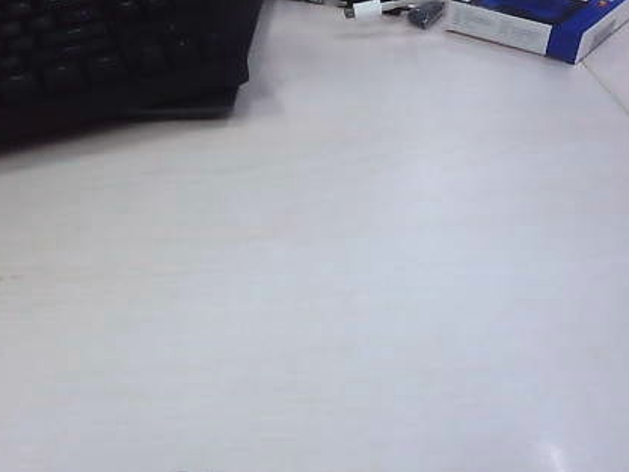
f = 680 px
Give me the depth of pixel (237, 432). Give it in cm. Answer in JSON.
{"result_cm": 24.5}

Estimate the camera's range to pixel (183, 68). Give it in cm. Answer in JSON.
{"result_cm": 39.0}

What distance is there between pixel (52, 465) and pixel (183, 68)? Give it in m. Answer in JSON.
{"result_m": 0.236}

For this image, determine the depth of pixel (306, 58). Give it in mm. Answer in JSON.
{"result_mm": 479}

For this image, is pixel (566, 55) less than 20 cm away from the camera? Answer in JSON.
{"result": false}

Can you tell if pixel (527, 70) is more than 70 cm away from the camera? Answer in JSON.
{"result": false}

